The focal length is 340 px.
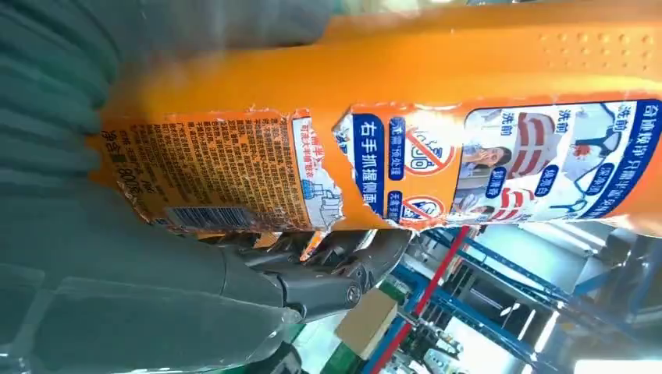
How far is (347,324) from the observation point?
1169 mm
